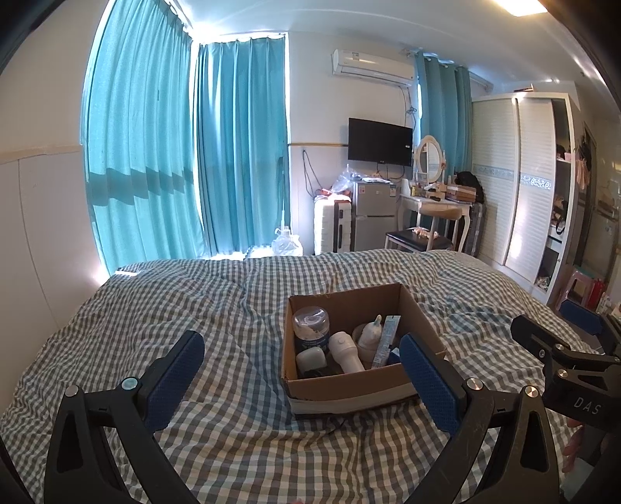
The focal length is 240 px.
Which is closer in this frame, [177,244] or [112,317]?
[112,317]

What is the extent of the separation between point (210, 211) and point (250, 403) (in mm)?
2250

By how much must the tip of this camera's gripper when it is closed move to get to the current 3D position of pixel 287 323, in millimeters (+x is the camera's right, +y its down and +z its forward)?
(-21, 51, 224)

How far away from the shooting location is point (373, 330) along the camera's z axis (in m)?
0.378

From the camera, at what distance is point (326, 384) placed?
258mm

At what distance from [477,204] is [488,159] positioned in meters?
0.625

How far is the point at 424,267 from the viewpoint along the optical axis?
27.38 inches

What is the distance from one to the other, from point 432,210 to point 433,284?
1.066 metres

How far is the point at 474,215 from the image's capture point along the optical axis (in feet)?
6.896

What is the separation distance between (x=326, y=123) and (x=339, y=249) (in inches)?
48.43

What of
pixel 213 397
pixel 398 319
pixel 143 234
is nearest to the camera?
pixel 213 397

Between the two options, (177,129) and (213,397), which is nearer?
(213,397)

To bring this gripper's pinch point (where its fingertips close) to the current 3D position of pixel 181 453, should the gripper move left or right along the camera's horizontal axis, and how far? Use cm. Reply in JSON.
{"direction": "left", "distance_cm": 12.7}

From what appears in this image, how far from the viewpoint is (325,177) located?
222.3cm

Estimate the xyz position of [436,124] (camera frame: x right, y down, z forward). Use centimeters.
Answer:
(151.1, -158.7, 201.7)

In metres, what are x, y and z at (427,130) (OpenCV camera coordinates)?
(1.379, -1.487, 2.043)

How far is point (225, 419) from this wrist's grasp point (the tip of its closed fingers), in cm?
21.9

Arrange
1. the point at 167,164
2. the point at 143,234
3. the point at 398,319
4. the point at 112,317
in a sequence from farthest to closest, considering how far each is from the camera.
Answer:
the point at 167,164, the point at 143,234, the point at 112,317, the point at 398,319

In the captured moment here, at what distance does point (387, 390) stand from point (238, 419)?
199 millimetres

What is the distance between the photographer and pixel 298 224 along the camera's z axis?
239.6cm

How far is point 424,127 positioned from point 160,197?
2595 mm

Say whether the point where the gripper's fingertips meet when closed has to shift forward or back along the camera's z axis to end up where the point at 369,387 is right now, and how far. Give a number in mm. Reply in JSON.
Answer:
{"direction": "forward", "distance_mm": 134}

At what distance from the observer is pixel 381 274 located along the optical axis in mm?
650

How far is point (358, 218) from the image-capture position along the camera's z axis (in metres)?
2.018

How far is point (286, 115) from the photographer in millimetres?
2004

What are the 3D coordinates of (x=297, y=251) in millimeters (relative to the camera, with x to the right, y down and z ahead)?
(-32, -109, 1827)

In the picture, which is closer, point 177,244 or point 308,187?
point 177,244
